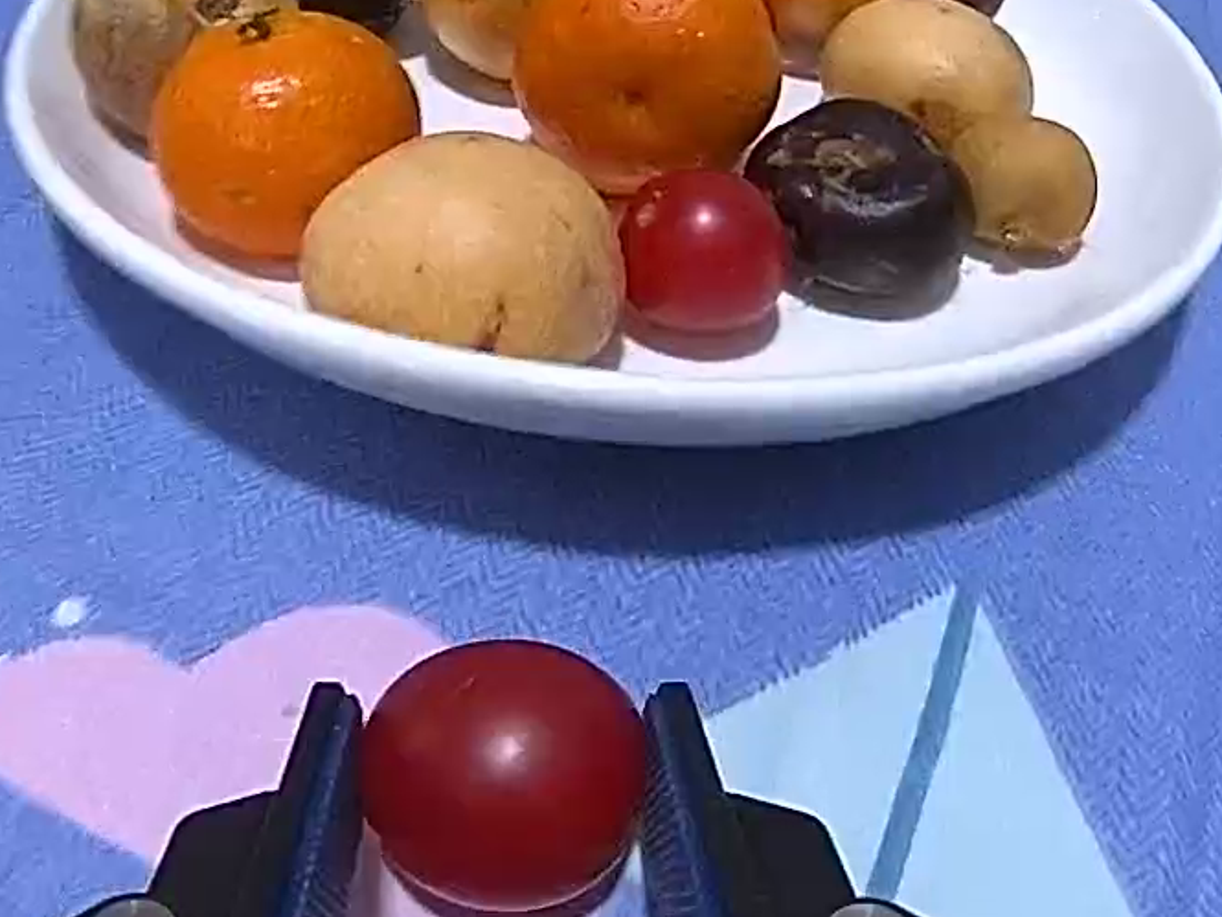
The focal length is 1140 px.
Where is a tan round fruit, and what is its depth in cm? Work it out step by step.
Pixel: (462, 245)
Edge pixels: (316, 211), (620, 267)
Size in the image = √((620 - 316)² + (267 - 211)²) = 309 px
True size ≈ 4.4 cm
Distance from the camera = focal length × true size / size in the image = 1140 × 4.4 / 309 = 16.2 cm
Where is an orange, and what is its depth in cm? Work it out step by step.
Pixel: (278, 103)
Edge pixels: (176, 214), (365, 28)
Size in the image = √((365 - 176)² + (214 - 28)²) = 265 px
True size ≈ 4.4 cm
Distance from the camera = focal length × true size / size in the image = 1140 × 4.4 / 265 = 18.9 cm
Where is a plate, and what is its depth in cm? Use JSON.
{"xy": [1116, 70], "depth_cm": 22.4}
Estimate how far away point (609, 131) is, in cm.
18.6
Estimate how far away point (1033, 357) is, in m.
0.140
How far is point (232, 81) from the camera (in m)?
0.175
